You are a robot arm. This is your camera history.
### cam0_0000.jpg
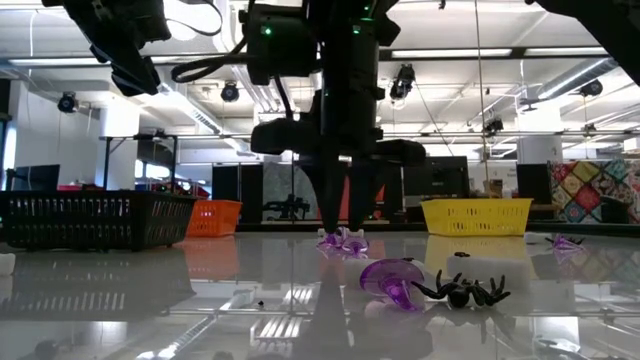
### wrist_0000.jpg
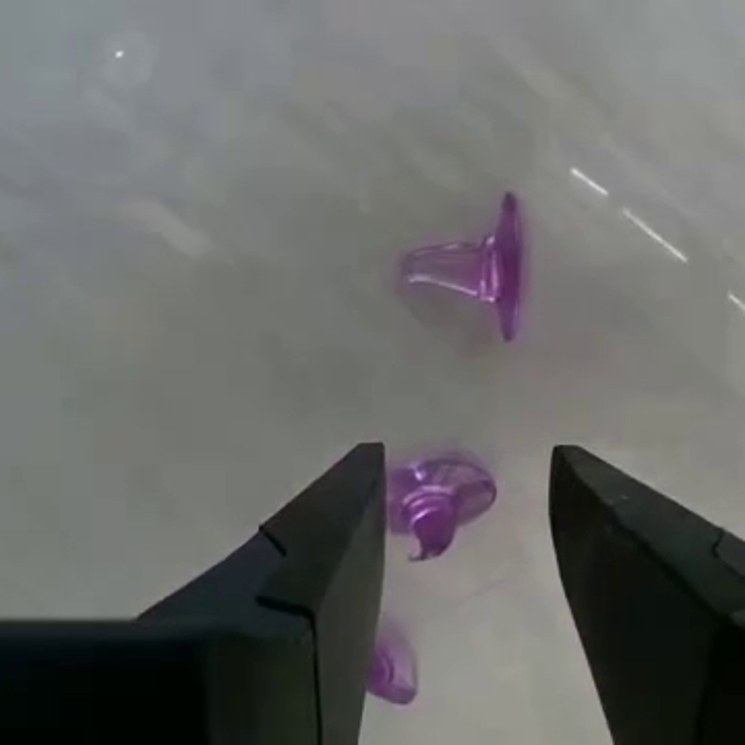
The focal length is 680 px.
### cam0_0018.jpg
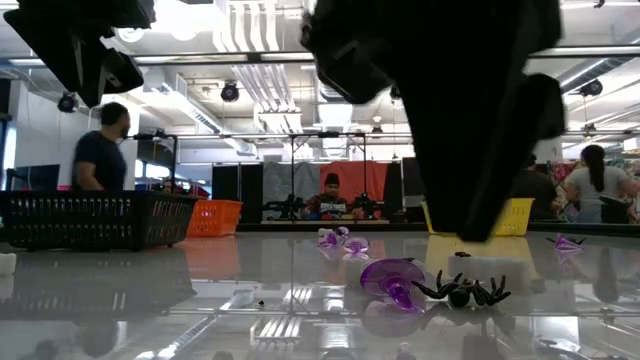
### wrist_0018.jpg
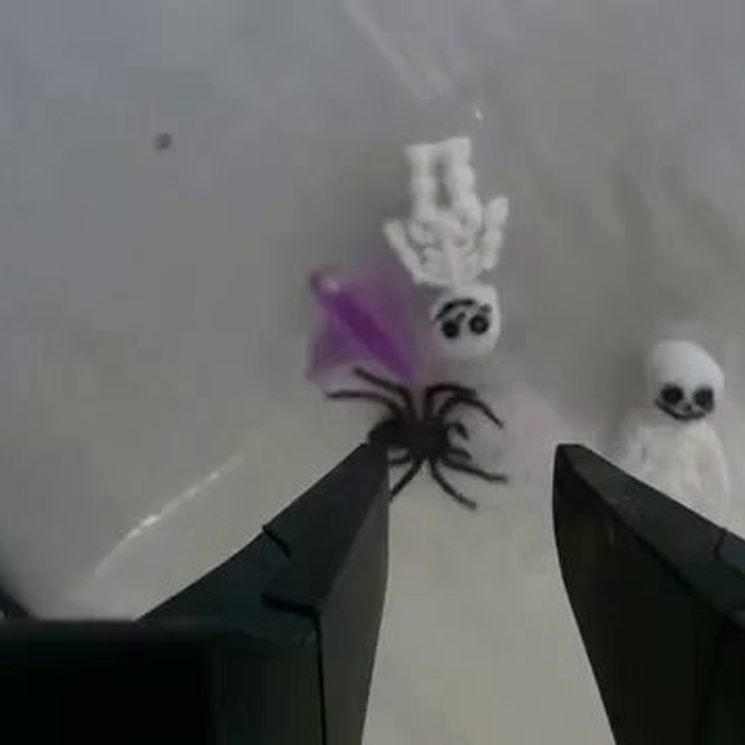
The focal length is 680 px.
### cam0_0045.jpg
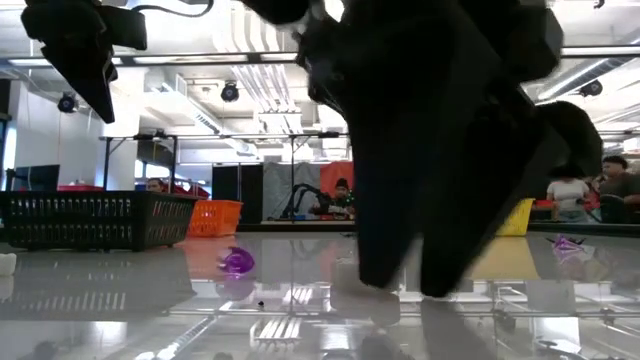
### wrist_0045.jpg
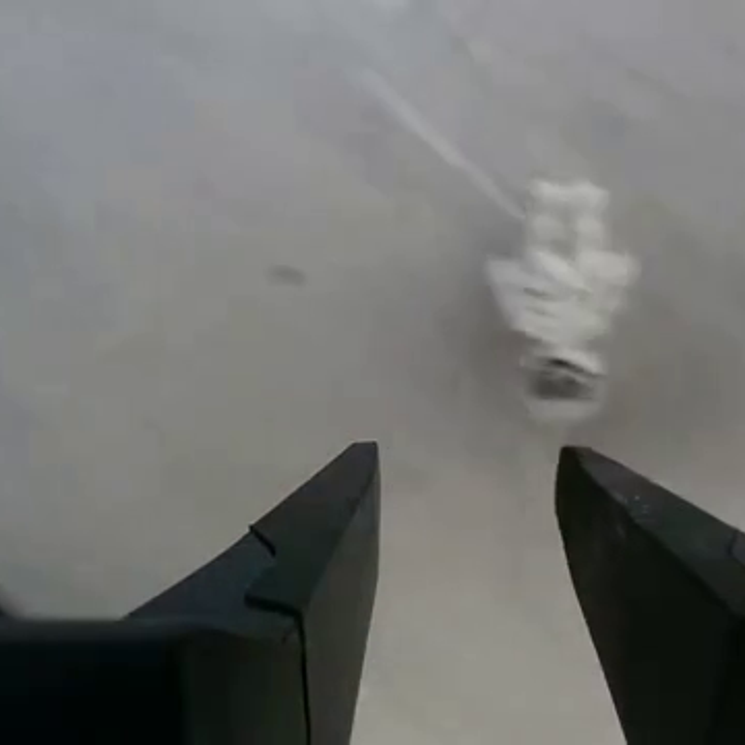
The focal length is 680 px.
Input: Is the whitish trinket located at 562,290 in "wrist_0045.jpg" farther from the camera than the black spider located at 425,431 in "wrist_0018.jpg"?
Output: no
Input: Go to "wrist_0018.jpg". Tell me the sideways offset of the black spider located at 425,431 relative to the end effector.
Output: left: 0.4 in
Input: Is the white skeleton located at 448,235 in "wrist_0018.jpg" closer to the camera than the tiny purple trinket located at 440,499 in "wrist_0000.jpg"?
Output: yes
